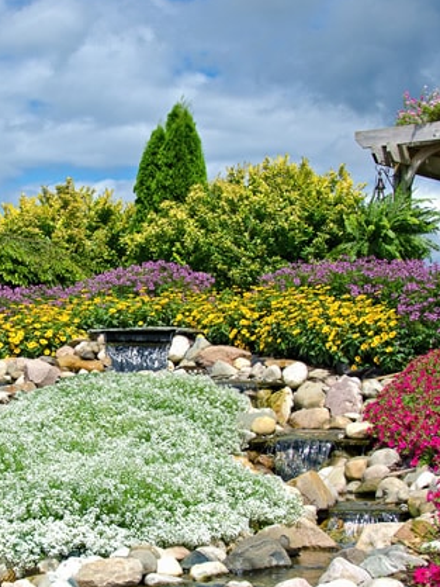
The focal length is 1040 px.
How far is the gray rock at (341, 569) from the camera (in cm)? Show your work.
Opposite edges: (319, 577), (371, 578)
Physical size ≈ 33.3 cm
Size in the image = sqrt((371 - 319)^2 + (578 - 577)^2) = 52 px
Depth = focal length * physical size / size in the image = 1040 * 33.3 / 52 = 666.0 cm
